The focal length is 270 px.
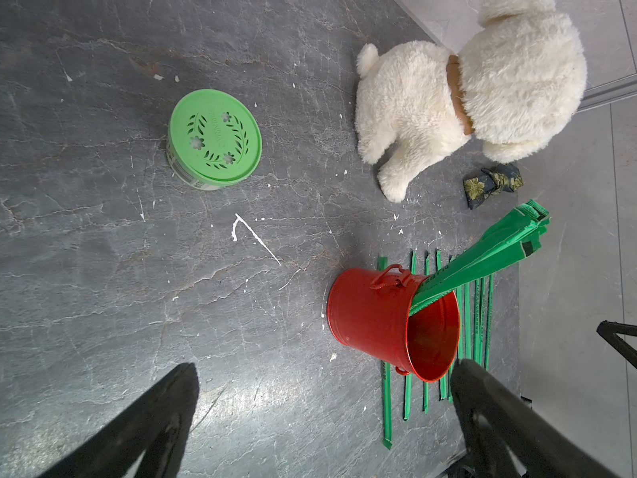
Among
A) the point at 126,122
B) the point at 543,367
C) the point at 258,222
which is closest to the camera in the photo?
the point at 126,122

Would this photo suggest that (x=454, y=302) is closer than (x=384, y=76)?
Yes

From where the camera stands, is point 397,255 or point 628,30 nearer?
point 397,255

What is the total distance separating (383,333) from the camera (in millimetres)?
250

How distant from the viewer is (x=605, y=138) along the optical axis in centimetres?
64.0

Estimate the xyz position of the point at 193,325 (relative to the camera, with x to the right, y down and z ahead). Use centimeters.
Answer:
(-10.8, 6.9, 23.8)

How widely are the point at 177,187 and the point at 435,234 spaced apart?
402 millimetres

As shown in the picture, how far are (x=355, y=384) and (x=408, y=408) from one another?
0.117 m

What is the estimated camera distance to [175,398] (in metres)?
0.086

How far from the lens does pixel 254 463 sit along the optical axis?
26.7 centimetres

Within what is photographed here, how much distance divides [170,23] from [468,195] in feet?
1.740

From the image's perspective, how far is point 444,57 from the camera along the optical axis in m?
0.286

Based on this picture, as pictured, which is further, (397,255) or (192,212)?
(397,255)

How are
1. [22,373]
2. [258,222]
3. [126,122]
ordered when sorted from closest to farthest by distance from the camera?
[22,373] → [126,122] → [258,222]

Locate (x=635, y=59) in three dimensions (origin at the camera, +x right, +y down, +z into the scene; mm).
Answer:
(684, -363, 543)

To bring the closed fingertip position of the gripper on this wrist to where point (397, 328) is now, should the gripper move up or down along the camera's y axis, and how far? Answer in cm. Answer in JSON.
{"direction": "down", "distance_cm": 2.7}

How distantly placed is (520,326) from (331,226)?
0.732 metres

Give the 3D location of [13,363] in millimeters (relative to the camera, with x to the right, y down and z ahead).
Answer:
(-193, 74, 178)

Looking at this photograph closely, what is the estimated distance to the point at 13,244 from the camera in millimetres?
178

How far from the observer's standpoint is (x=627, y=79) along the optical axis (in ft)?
1.937

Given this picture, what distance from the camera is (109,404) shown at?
20.5 cm

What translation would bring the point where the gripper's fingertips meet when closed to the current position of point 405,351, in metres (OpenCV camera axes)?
(0.072, 0.043, 0.135)

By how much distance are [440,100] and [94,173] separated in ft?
1.067

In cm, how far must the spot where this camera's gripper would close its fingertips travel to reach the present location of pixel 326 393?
25.2

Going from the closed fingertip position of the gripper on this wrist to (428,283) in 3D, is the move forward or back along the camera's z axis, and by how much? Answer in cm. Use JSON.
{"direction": "forward", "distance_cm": 13.6}

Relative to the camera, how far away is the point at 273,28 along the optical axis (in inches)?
11.33

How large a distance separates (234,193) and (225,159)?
2.23 inches
